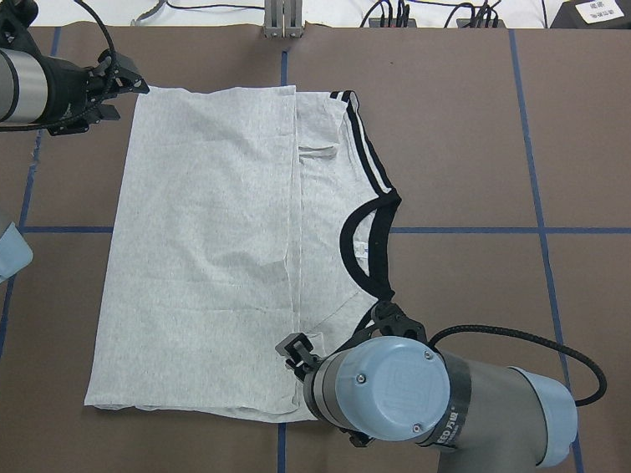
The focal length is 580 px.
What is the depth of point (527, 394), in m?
0.459
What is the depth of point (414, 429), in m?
0.418
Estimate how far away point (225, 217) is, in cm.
89.9
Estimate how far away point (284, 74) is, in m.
1.005
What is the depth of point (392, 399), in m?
0.418
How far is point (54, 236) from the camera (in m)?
0.892
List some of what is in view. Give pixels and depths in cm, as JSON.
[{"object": "aluminium frame post", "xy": [282, 18], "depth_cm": 99.2}]
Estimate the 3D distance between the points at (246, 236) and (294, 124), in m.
0.214
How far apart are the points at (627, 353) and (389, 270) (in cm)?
35.7
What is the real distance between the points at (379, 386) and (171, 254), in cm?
53.6
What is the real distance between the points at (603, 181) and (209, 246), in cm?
63.4
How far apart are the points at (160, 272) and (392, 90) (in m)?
0.496
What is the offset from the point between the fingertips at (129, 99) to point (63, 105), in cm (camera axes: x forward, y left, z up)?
-15.1, 3.1, -5.8
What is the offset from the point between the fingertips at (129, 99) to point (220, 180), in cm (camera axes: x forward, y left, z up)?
11.9, -10.9, -8.6
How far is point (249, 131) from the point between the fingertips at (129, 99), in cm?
20.4
